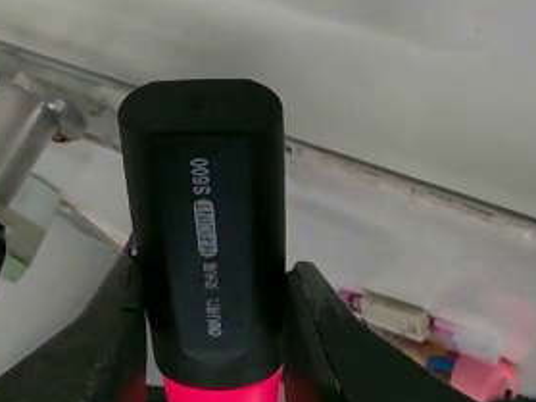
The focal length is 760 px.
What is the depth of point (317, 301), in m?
0.113
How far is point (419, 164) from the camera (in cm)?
31.8
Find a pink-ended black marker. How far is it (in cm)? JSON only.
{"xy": [202, 139], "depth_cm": 11.2}
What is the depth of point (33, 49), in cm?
45.5
